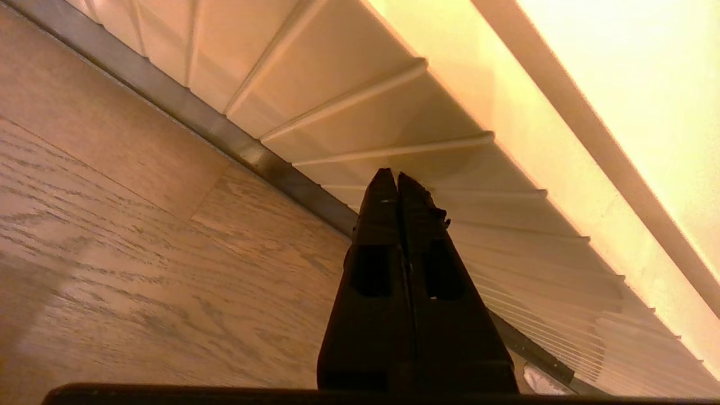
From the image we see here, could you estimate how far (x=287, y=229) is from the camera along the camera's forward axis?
511mm

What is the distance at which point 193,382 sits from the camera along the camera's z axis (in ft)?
1.47

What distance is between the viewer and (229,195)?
48.1cm
